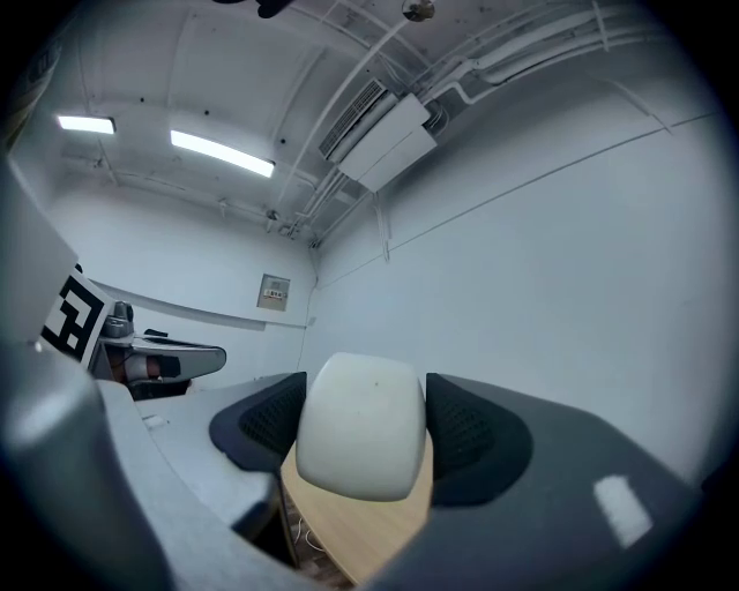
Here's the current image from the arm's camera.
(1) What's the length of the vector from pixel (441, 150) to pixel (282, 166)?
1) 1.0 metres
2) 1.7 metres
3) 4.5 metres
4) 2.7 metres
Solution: 2
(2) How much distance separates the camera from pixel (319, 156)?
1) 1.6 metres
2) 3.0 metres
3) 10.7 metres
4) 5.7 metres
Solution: 1
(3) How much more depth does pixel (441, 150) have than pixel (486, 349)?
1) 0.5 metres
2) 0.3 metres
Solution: 1
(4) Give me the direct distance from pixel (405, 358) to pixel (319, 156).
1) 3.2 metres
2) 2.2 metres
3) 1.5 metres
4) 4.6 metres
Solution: 2
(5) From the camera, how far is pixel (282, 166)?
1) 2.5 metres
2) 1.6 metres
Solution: 2
